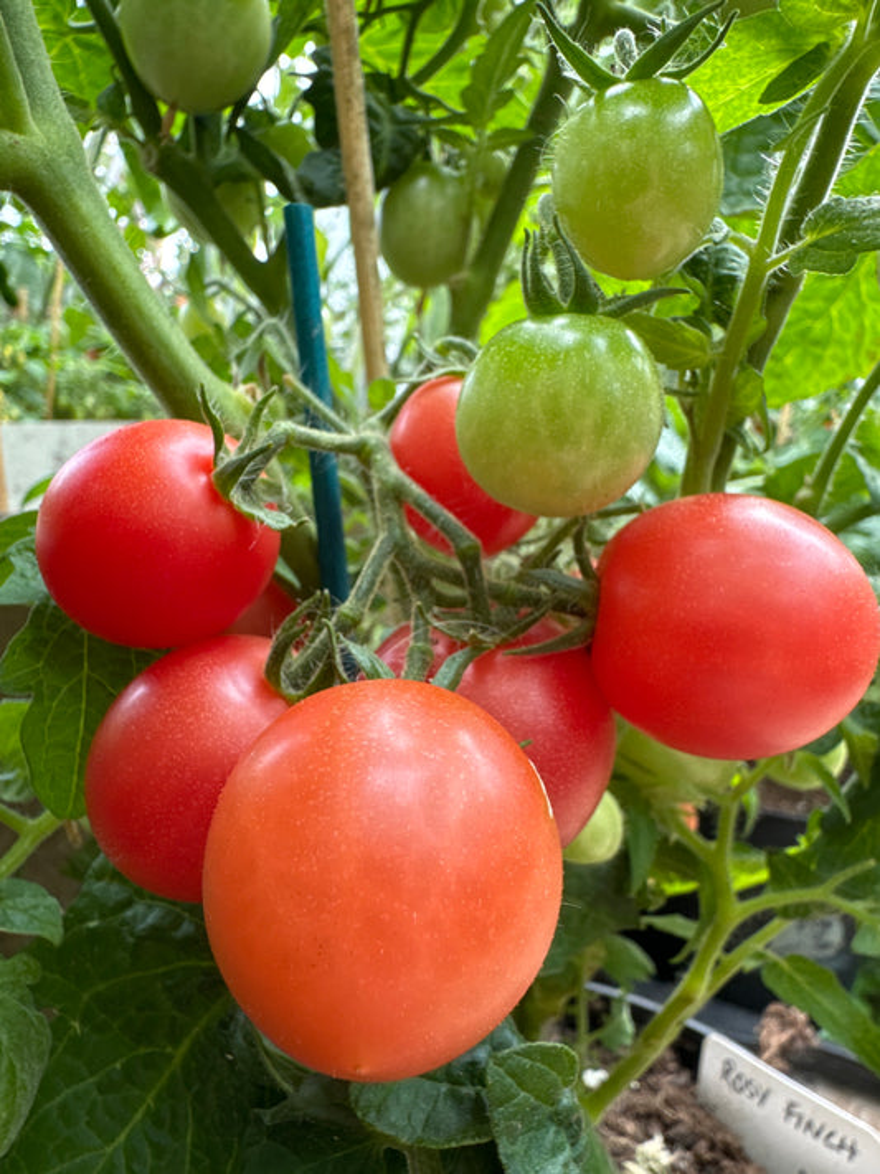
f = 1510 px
1. Teleop here, how wide is the green unripe tomato at (560, 413) so I can set the jaws?
0.023 m
2. Could you tell me the width of the red ripe tomato at (380, 879)?
A: 0.035 m
B: 0.060 m
A
3. Determine the distance from the green unripe tomato at (560, 413) to the tomato leaf at (436, 1100).
A: 0.053 m
B: 0.019 m
C: 0.089 m
D: 0.031 m
C
